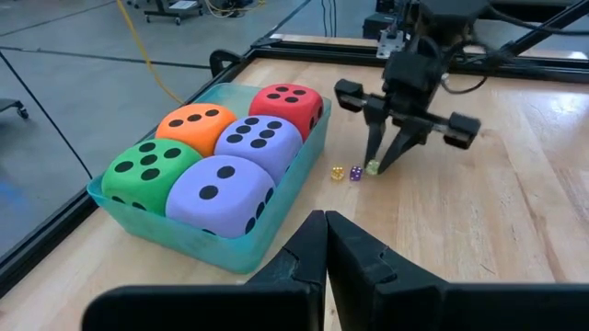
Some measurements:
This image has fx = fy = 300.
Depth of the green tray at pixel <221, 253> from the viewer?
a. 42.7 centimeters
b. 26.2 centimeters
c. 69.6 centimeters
b. 26.2 centimeters
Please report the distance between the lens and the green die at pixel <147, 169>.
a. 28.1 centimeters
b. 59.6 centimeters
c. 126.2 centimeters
a. 28.1 centimeters
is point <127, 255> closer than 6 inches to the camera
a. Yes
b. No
b. No
